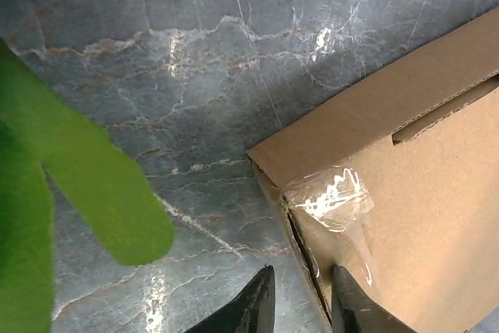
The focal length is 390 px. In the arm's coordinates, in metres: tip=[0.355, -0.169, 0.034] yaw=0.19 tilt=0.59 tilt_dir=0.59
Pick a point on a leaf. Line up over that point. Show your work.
Leaf: at (71, 186)
Where the gripper would land: (295, 270)
Gap right in the image ≈ -0.061 m
Gap up in the image ≈ 0.048 m
Image right, in the arm's axes = (cos(yaw), sin(yaw)) = (cos(0.19), sin(0.19)) = (0.982, 0.189)
Image up, in the arm's axes = (-sin(yaw), cos(yaw)) = (-0.189, 0.982)
Move = gap right × image right + gap up × image up = -0.061 × (0.982, 0.189) + 0.048 × (-0.189, 0.982) = (-0.069, 0.036) m
New position = tip + move = (0.355, -0.169) + (-0.069, 0.036) = (0.286, -0.133) m
Length of the move = √((-0.069)² + 0.036²) = 0.078 m
Already lined up (within 0.02 m)? 0.078 ≥ 0.02, so no
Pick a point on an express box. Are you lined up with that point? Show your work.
Express box: at (451, 186)
Where the gripper would land: (295, 270)
Gap right in the image ≈ 0.067 m
Gap up in the image ≈ 0.023 m
Image right, in the arm's axes = (cos(yaw), sin(yaw)) = (cos(0.19), sin(0.19)) = (0.982, 0.189)
Image up, in the arm's axes = (-sin(yaw), cos(yaw)) = (-0.189, 0.982)
Move = gap right × image right + gap up × image up = 0.067 × (0.982, 0.189) + 0.023 × (-0.189, 0.982) = (0.061, 0.035) m
New position = tip + move = (0.355, -0.169) + (0.061, 0.035) = (0.416, -0.134) m
Length of the move = √(0.061² + 0.035²) = 0.070 m
Lined up (within 0.02 m)? 0.070 ≥ 0.02, so no
